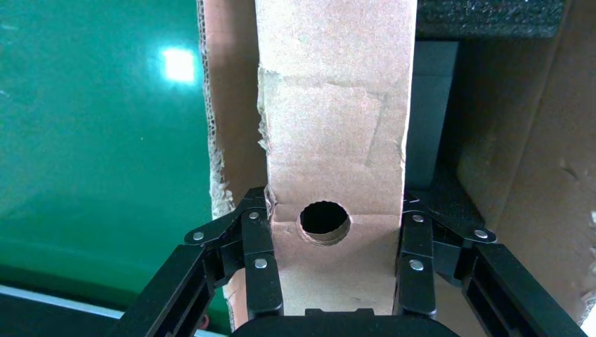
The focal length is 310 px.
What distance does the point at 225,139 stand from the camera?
0.223 m

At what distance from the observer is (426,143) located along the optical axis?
0.429 meters

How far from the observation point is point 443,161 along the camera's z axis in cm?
47.7

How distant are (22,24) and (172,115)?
0.860 feet

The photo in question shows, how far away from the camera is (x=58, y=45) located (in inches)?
18.08

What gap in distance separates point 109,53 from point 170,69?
0.327 feet

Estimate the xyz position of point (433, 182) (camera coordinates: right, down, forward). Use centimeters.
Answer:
(19.9, 1.6, 45.0)

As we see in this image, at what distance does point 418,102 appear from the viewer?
41.1 cm

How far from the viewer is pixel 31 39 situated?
0.464 meters

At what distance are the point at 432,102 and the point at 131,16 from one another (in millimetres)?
432

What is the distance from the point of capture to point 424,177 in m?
0.446

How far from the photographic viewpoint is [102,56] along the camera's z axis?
0.453 metres

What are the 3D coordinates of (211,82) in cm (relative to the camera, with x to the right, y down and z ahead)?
(-5.7, -5.9, 20.0)

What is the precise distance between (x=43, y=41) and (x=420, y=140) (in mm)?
582

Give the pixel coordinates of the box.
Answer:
(334, 105)
